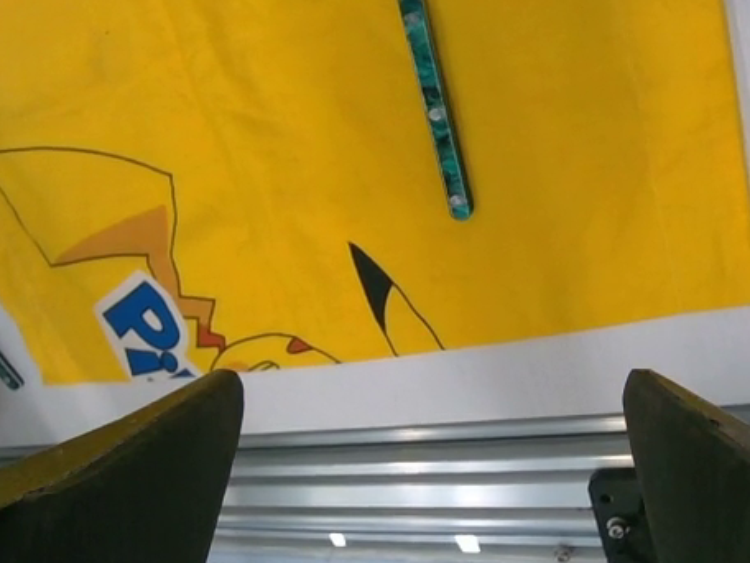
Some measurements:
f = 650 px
1. Still short of the cloth located at (250, 86) after the jaws advance 10 cm straight ahead? Write 1 for yes and 0 for no.
1
2. Straight-line distance, gripper fingertips to the spoon located at (421, 68), in cm? A rough figure will do. Digits only.
21
3. how far in front of the tool tip is the rail located at (466, 448), along the approach
Use cm. A rough figure will do. Digits only.
11
4. How far do I shift left or right to line up with the cloth located at (250, 86), in cm? A rough figure will do.
11 to the left
5. Say whether the arm needs to shift left or right to align with the rail located at (466, 448).
right
